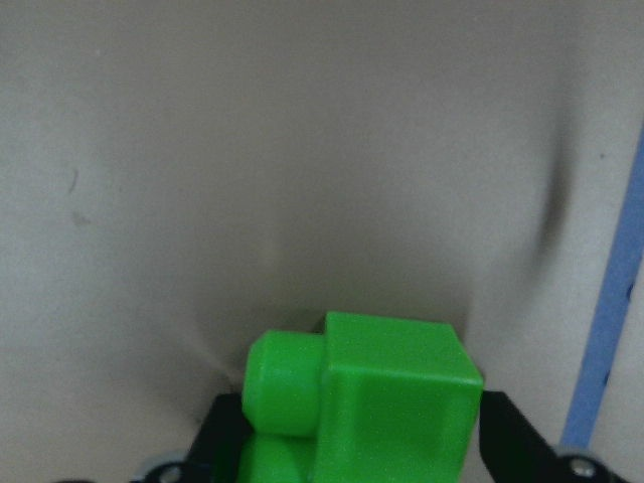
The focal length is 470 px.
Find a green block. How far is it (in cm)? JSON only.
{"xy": [380, 392], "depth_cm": 11.1}
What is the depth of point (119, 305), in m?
0.14
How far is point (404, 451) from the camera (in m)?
0.12
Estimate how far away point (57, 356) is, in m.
0.15
